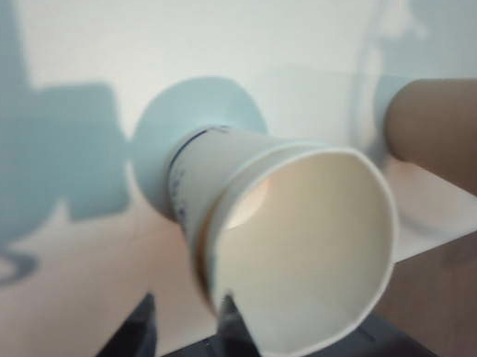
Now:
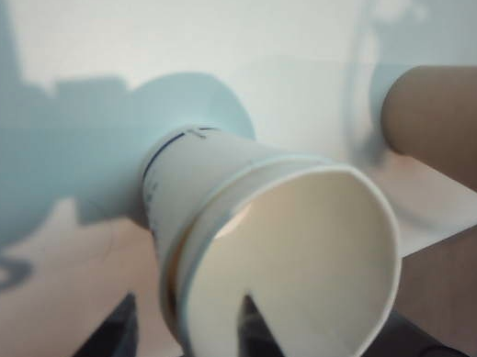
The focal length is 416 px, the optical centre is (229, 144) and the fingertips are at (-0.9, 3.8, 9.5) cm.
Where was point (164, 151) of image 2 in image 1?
[188, 146]
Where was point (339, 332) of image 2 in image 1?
[340, 305]
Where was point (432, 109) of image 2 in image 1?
[430, 116]
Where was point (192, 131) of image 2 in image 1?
[214, 128]
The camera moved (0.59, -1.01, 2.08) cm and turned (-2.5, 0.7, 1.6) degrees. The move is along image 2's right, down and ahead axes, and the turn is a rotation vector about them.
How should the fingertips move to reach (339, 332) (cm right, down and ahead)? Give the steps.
In image 1: (340, 305)
Lens distortion: small
Corrected for the turn = (340, 305) rotated by (2.5, -0.7, -1.6) degrees = (337, 281)
Parallax in y = 281 - 332 = -51 px
Pixels from centre = 281 - 144 = 137 px
Depth = (focal length * move down - pixels from centre * move ahead) / parallax = (416 * (-1.01) - 137 * 2.08) / (-51) = (-420.16 - 284.96) / (-51) = -705.12 / (-51) = 13.8 cm
Right of the camera = (x - centre x) * depth / focal length = (339 - 229) * 13.8 / 416 = 3.6 cm
Down from the camera = (y - centre y) * depth / focal length = (332 - 144) * 13.8 / 416 = 6.2 cm
Offset = (right, down, depth) - fingertips = (3.6, 6.2, 13.8) - (-0.9, 3.8, 9.5) = (4.5, 2.4, 4.3) cm
Would closing now pinch that exact spot? no
